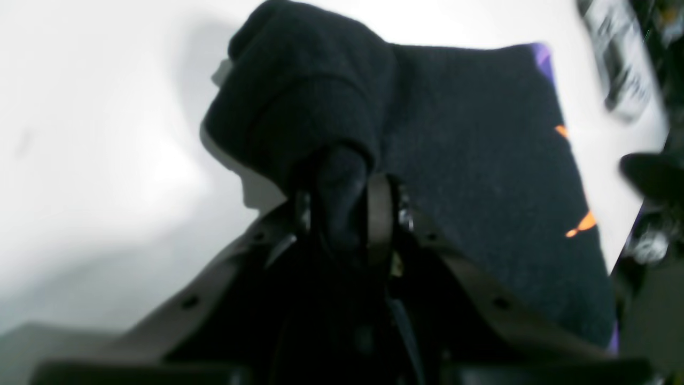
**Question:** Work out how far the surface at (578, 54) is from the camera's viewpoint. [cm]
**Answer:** 39.4 cm

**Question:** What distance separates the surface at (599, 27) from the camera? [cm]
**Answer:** 43.4 cm

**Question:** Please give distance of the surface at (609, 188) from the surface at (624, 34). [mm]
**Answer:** 269 mm

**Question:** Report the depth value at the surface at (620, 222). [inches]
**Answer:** 15.5 in

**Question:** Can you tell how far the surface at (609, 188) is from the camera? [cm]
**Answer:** 38.5 cm

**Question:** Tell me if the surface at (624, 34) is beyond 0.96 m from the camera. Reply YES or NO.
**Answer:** NO

